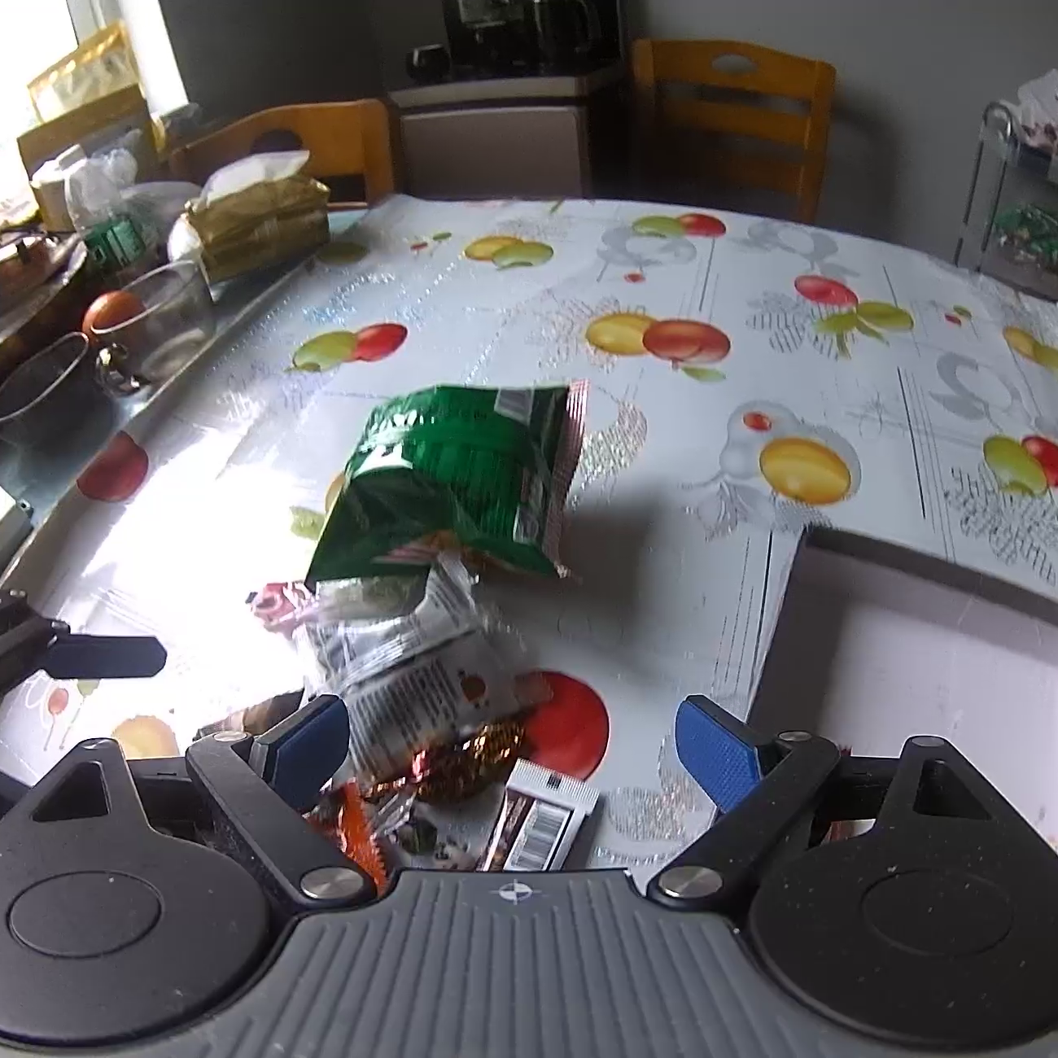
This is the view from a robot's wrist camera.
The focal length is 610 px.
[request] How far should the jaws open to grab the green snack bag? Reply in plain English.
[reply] The green snack bag is roughly 0.100m across.
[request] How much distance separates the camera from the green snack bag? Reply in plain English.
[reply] The estimated depth of the green snack bag from the camera is 0.240m.
